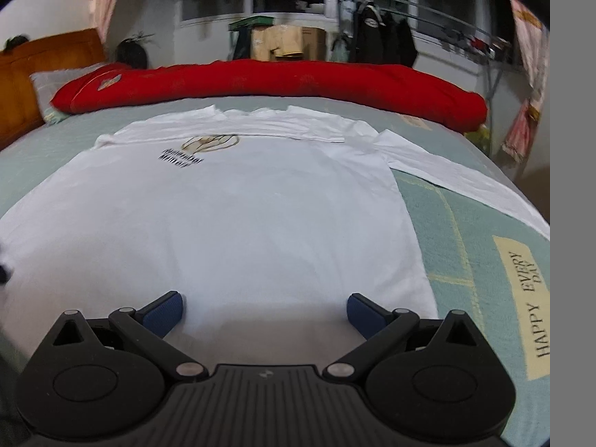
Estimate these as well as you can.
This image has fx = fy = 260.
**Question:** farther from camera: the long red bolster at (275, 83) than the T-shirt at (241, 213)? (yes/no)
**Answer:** yes

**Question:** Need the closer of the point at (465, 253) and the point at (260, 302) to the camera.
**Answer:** the point at (260, 302)

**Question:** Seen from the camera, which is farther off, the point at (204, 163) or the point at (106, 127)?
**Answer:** the point at (106, 127)

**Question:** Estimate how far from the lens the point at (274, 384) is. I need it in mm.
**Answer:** ~52 mm

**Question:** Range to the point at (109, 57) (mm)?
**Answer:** ~1275 mm

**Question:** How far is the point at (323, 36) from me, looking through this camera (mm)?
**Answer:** ~1459 mm

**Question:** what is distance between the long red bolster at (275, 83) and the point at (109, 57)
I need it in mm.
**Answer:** ~1613 mm

